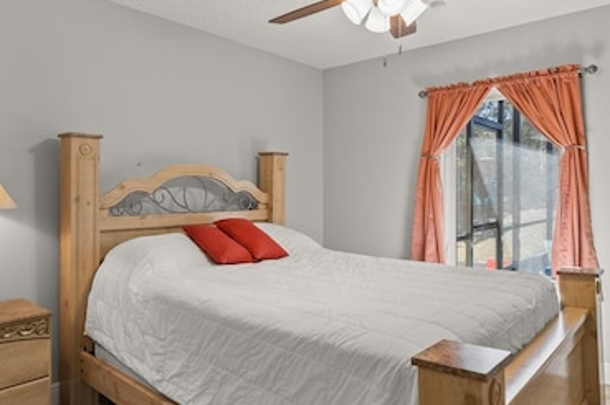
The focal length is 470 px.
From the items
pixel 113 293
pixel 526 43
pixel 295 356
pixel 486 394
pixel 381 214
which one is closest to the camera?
pixel 486 394

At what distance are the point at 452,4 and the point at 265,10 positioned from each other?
4.21ft

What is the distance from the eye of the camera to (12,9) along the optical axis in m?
2.69

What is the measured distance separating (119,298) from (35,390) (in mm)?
571

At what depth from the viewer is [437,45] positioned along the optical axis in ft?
13.2

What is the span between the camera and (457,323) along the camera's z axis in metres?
1.68

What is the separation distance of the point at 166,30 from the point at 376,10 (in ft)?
6.33

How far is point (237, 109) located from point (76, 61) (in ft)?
4.40

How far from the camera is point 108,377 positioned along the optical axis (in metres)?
2.48

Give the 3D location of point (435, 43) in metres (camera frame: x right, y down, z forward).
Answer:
(1.12, -1.36, 4.02)

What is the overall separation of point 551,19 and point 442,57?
85cm

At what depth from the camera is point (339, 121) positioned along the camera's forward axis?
15.6ft

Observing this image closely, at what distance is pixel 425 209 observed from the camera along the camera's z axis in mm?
4013

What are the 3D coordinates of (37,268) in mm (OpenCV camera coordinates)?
(-1596, 393, 2789)

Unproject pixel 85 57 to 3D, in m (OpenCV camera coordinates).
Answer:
(-1.41, -0.93, 3.01)

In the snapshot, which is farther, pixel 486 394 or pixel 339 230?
pixel 339 230

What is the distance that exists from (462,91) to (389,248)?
4.98 ft

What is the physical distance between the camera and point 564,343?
1.96 m

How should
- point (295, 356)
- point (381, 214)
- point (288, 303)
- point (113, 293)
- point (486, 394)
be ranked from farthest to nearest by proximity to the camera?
point (381, 214)
point (113, 293)
point (288, 303)
point (295, 356)
point (486, 394)

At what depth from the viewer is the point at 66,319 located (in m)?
2.78

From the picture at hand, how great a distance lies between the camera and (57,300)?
2.88 metres

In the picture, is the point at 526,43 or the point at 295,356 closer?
the point at 295,356

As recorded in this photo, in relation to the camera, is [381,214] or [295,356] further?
[381,214]
